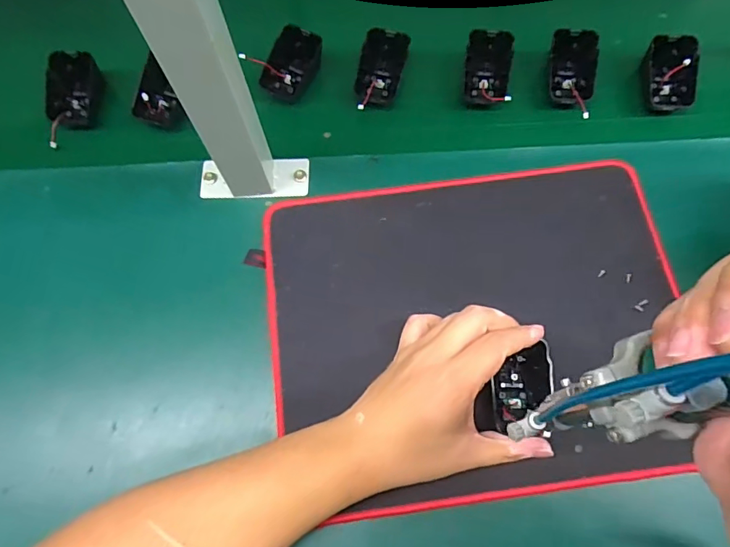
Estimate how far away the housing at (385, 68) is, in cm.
47.2
